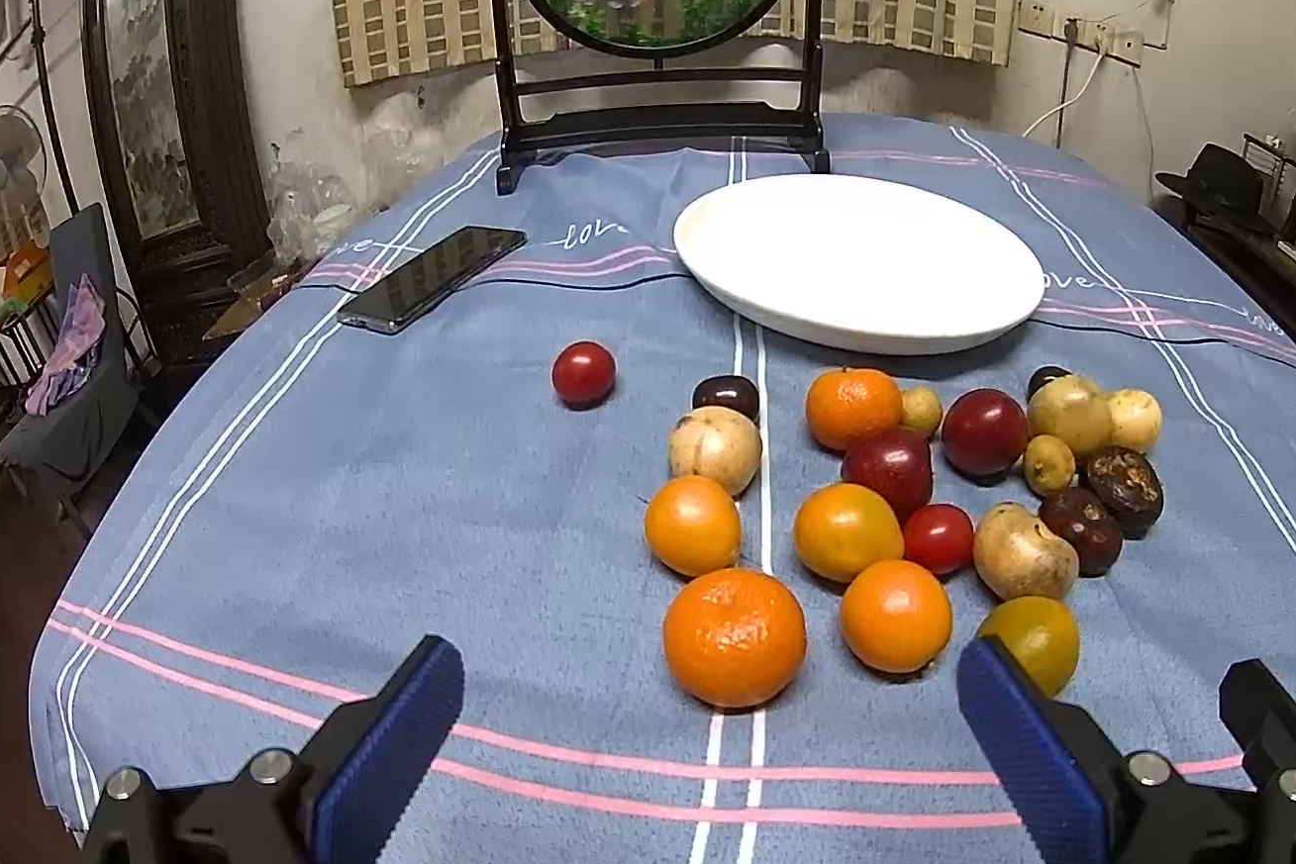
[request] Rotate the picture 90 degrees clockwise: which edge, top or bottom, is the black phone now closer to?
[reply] top
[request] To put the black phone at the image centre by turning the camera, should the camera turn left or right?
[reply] left
